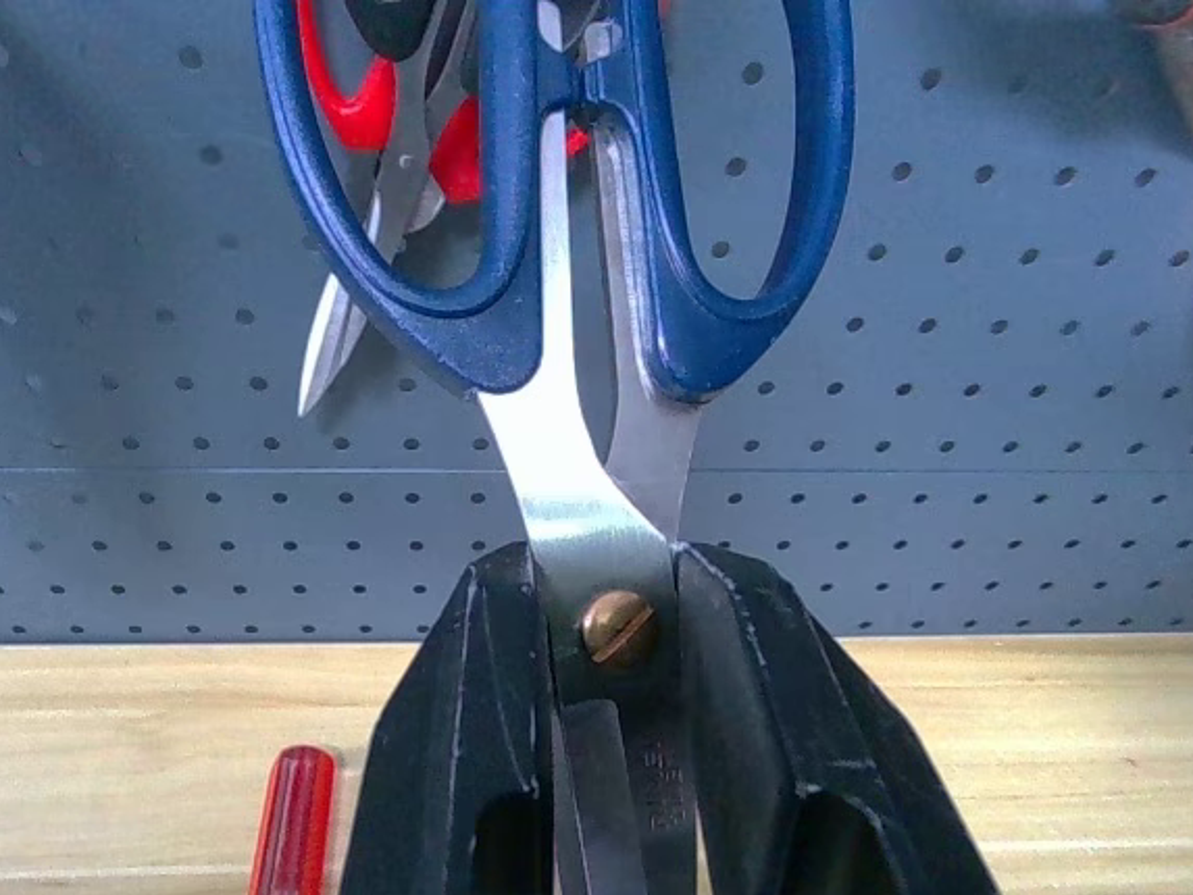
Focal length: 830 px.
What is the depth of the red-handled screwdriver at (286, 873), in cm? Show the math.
True size ≈ 2.2 cm
Edges: (255, 869), (321, 879)
Apparent size = √((321 - 255)² + (879 - 869)²) = 67 px
Distance from the camera = focal length × true size / apparent size = 830 × 2.2 / 67 = 27.3 cm
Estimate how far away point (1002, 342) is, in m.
0.270
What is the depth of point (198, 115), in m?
0.218
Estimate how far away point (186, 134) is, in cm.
22.1
